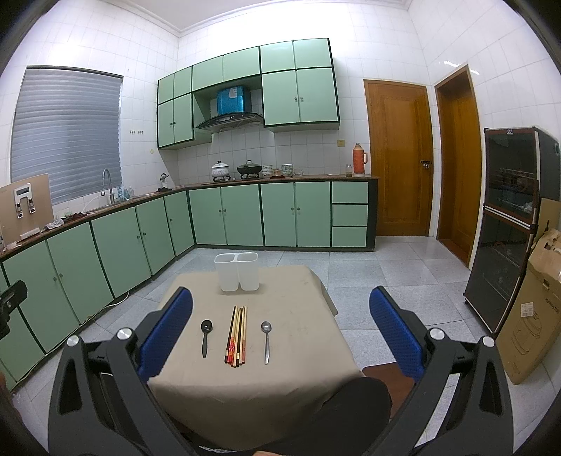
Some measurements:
From this photo, how wide is the translucent white plastic holder located at x=236, y=269? Answer in a sentence.
Answer:
I'd put it at 0.141 m.
Which one is closer to the lens, the shiny metal spoon located at x=265, y=327 or the matt beige cloth, in this image? Tell me briefly.
Answer:
Closer: the matt beige cloth
Judging from the image, how far is the translucent white plastic holder located at x=236, y=269 from the matt beige cloth located at x=244, y=407? Tell me briefly.
Answer:
Roughly 0.460 m.
